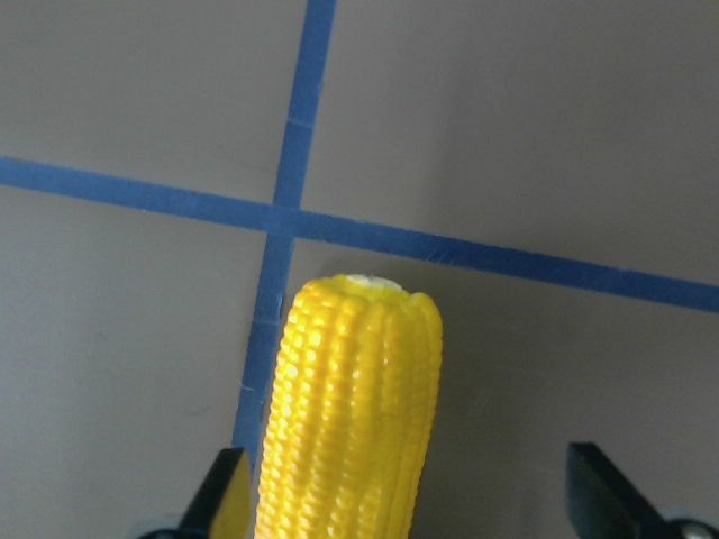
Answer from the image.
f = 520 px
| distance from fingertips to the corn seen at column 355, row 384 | 3.3 cm |
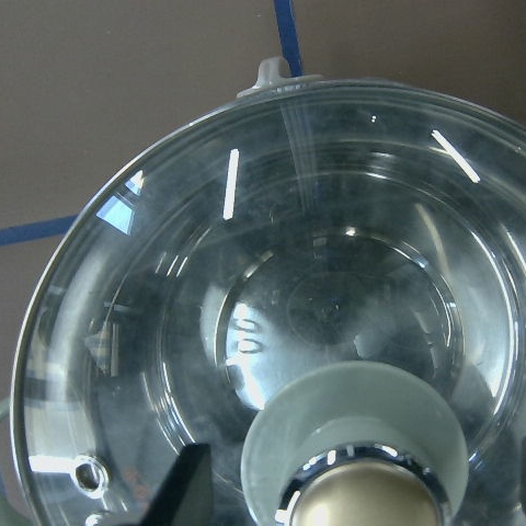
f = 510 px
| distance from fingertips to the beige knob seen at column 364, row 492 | 3.5 cm |
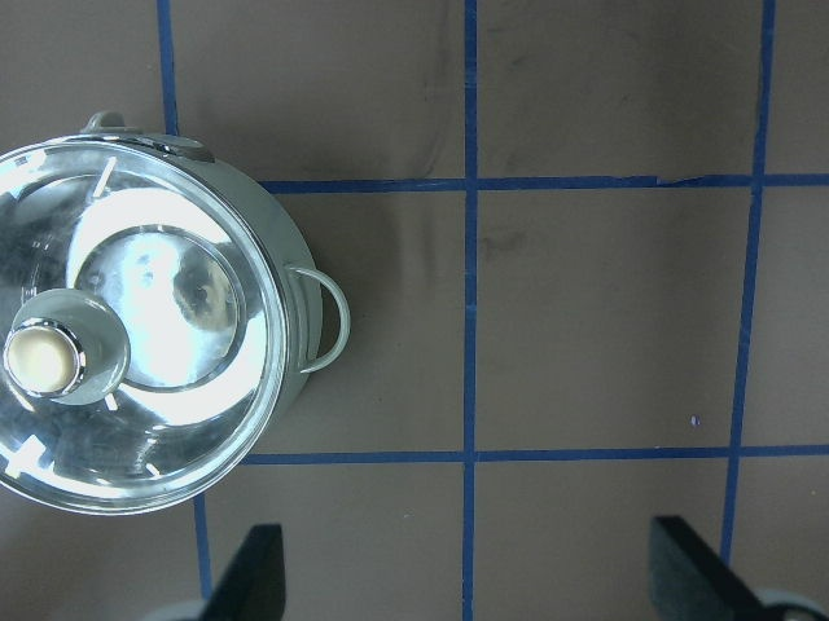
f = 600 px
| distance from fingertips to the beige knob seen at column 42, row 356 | 26.8 cm |
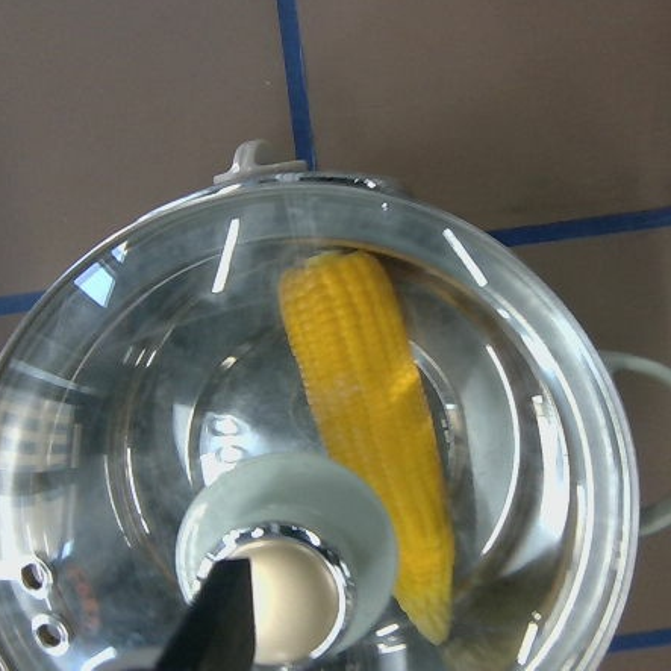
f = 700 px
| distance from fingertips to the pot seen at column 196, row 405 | 19.2 cm |
